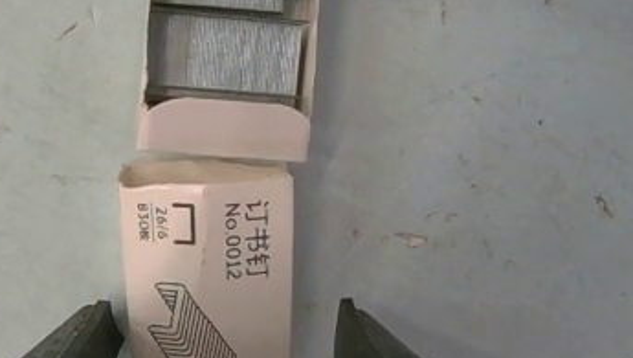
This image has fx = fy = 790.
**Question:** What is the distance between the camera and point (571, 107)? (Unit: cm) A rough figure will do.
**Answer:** 16

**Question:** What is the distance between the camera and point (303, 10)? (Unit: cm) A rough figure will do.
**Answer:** 13

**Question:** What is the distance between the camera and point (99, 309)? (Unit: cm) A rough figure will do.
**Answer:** 14

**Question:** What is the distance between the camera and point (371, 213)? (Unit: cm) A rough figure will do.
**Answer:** 16

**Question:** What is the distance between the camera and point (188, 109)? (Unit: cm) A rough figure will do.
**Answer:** 13

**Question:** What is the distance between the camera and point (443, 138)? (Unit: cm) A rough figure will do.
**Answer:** 16

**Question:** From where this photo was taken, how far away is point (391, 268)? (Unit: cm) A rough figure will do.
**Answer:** 16

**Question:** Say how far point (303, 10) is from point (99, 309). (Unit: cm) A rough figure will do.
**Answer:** 6

